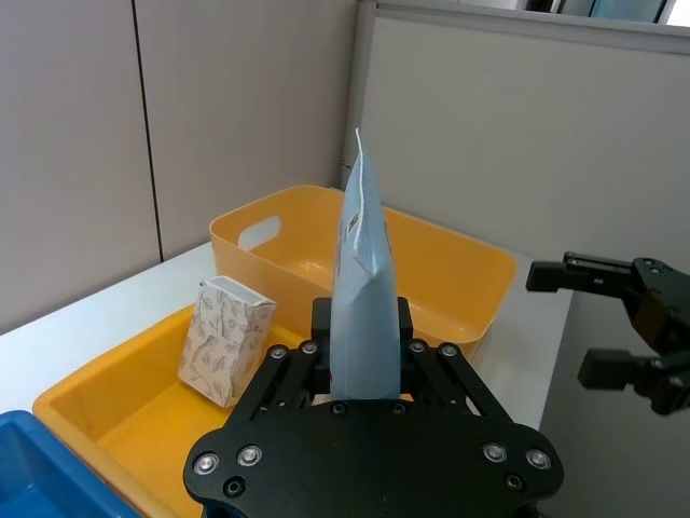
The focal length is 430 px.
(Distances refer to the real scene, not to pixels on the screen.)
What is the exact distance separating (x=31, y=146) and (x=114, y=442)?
251 mm

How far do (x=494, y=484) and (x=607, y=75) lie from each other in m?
0.63

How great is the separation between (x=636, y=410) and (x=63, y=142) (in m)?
0.89

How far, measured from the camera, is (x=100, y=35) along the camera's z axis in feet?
1.19

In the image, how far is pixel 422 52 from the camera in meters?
0.69

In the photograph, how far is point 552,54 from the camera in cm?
58.4

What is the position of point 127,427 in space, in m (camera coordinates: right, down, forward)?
(-0.173, 0.134, 0.337)

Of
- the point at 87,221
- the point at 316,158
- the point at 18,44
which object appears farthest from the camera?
the point at 316,158

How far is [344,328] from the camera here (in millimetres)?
129

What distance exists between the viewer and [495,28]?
1.994 feet

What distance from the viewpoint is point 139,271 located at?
1.733 feet

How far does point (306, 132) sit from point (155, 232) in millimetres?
323

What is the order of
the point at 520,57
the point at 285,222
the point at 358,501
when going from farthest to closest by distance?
the point at 520,57
the point at 285,222
the point at 358,501

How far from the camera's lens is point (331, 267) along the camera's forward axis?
22.38 inches

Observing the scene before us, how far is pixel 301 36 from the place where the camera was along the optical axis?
0.61 meters

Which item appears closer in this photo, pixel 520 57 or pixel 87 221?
pixel 87 221

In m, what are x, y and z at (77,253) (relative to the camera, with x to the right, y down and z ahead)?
(-0.275, -0.007, 0.434)

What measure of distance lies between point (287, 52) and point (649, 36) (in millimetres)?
465

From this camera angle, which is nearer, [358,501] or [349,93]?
[358,501]

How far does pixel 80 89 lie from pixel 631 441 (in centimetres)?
94.4

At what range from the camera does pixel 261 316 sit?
0.35 m

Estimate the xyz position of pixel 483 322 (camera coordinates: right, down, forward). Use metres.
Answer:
(0.159, 0.071, 0.483)

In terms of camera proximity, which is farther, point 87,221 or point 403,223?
point 403,223
